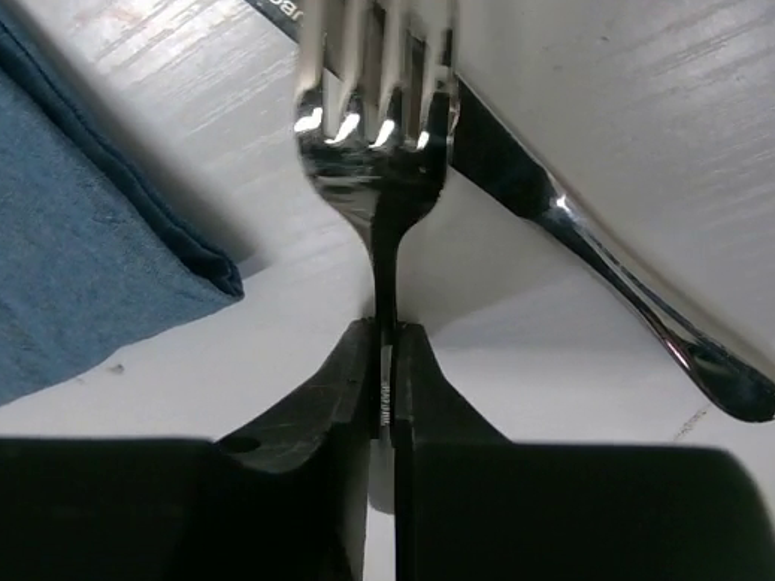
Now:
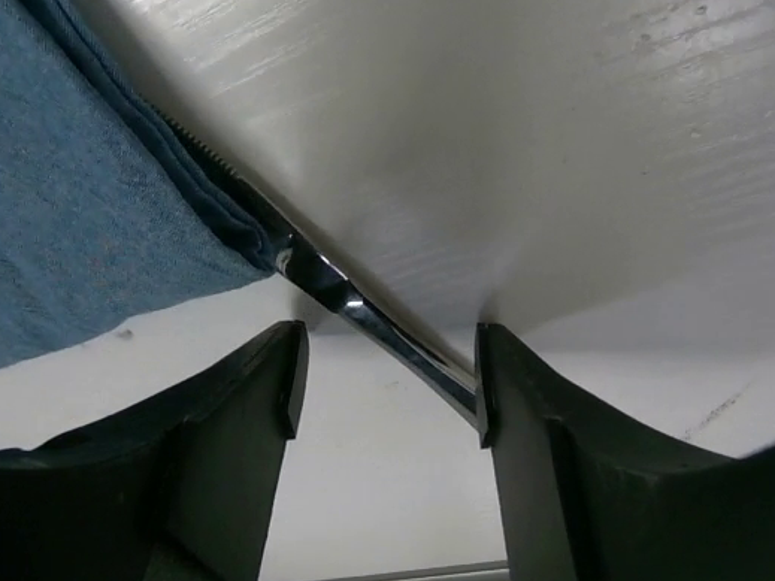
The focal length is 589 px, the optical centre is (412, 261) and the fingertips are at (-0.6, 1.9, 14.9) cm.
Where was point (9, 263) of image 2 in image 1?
[3, 304]
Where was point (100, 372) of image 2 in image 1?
[96, 405]
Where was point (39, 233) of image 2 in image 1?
[29, 274]
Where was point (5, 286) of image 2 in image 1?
[1, 326]
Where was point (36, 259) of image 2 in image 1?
[28, 298]
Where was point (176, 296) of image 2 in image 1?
[156, 325]
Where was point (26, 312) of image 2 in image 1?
[21, 350]
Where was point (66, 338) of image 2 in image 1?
[59, 372]
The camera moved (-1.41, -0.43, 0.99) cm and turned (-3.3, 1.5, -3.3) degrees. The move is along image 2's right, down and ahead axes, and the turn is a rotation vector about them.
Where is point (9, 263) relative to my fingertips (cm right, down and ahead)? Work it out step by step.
Same point in image 1: (3, 304)
Lens distortion: small
With the camera's turn undone = (3, 304) rotated by (3.3, -1.5, 3.3) degrees = (-21, 246)
Parallax in x = -21 - 9 = -30 px
Pixels from centre = -21 - 412 = -433 px
Depth = (focal length * move right - pixels from centre * move ahead) / parallax = (589 * (-1.41) - (-433) * 0.99) / (-30) = (-830.49 - (-428.67)) / (-30) = -401.82 / (-30) = 13.4 cm
Right of the camera = (x - centre x) * depth / focal length = (9 - 412) * 13.4 / 589 = -9.2 cm
Down from the camera = (y - centre y) * depth / focal length = (263 - 261) * 13.4 / 589 = 0.0 cm
Offset = (right, down, depth) - fingertips = (-9.2, 0.0, 13.4) - (-0.6, 1.9, 14.9) = (-8.6, -1.9, -1.5) cm
Would closing now pinch that exact spot? no
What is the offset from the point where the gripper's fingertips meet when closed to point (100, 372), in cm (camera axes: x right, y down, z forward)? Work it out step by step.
Same point in image 1: (96, 405)
Lens distortion: small
With the camera's turn undone = (96, 405) rotated by (3.3, -1.5, 3.3) degrees = (73, 353)
Parallax in x = 73 - 100 = -27 px
Pixels from centre = 73 - 412 = -339 px
Depth = (focal length * move right - pixels from centre * move ahead) / parallax = (589 * (-1.41) - (-339) * 0.99) / (-27) = (-830.49 - (-335.61)) / (-27) = -494.88 / (-27) = 18.3 cm
Right of the camera = (x - centre x) * depth / focal length = (100 - 412) * 18.3 / 589 = -9.7 cm
Down from the camera = (y - centre y) * depth / focal length = (372 - 261) * 18.3 / 589 = 3.4 cm
Offset = (right, down, depth) - fingertips = (-9.7, 3.4, 18.3) - (-0.6, 1.9, 14.9) = (-9.1, 1.5, 3.4) cm
Would closing now pinch that exact spot? no
